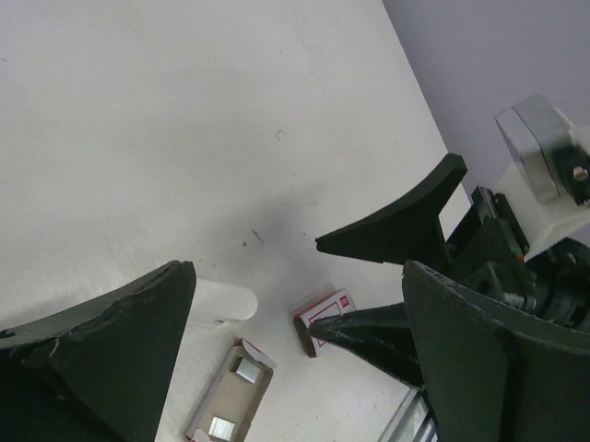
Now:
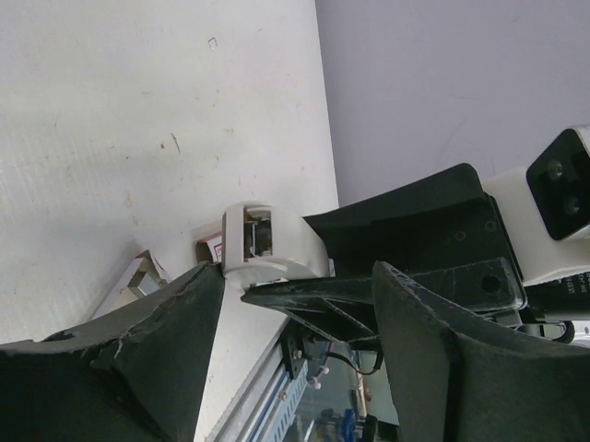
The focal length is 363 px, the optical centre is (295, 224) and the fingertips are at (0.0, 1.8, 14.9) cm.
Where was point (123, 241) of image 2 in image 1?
[219, 336]
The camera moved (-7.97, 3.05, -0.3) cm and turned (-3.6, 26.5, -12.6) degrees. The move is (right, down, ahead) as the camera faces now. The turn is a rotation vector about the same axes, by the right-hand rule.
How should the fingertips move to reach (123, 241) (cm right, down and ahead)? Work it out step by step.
In image 1: (219, 336)
Lens distortion: small
Without the rotation = (219, 336) rotated by (3.6, -26.5, 12.6) degrees = (-16, 292)
Disparity in x = -16 - 123 = -139 px
Pixels from centre = -16 - 295 = -311 px
Depth = (focal length × move right - pixels from centre × move ahead) / disparity = (363 × (-7.97) - (-311) × (-0.3)) / (-139) = (-2893.11 - 93.3) / (-139) = -2986.41 / (-139) = 21.5 cm
Right of the camera ≈ -10.3 cm
Down from the camera ≈ 1.0 cm
From the fingertips = (right, down, depth) - fingertips = (-10.3, 1.0, 21.5) - (0.0, 1.8, 14.9) = (-10.3, -0.8, 6.6) cm
Between the fingers? no
